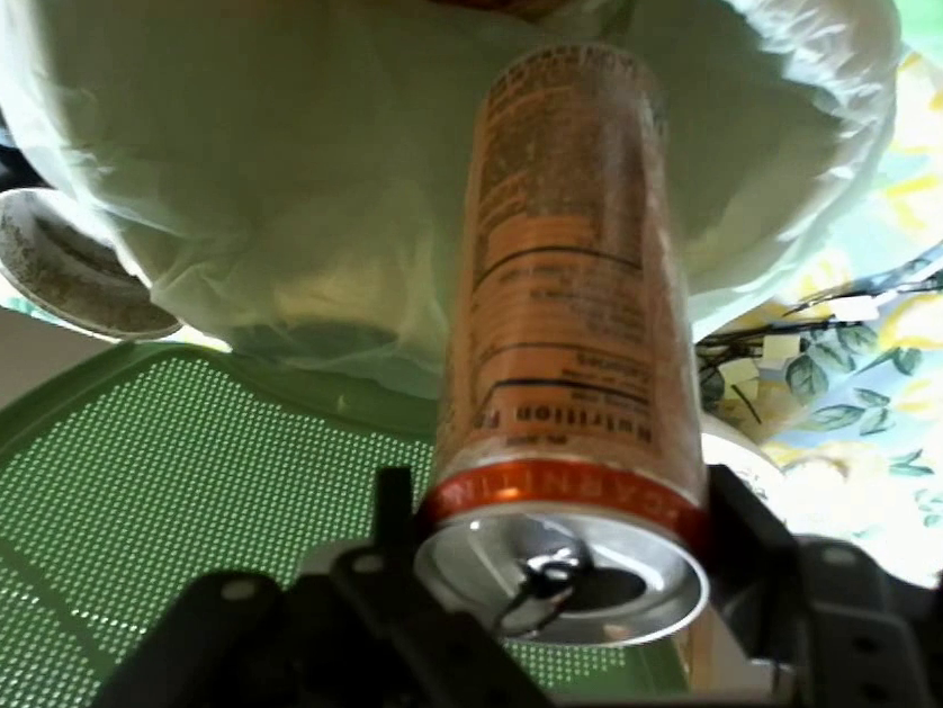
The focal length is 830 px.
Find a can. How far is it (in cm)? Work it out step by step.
Position in the image: (568, 294)
Edge pixels: (449, 345), (691, 345)
Size in the image = 691 - 449 = 242 px
Physical size ≈ 4.7 cm
Distance = focal length * physical size / size in the image = 830 * 4.7 / 242 = 16.1 cm
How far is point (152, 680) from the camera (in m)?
0.097
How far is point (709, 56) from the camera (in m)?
0.319
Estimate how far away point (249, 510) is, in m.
0.304
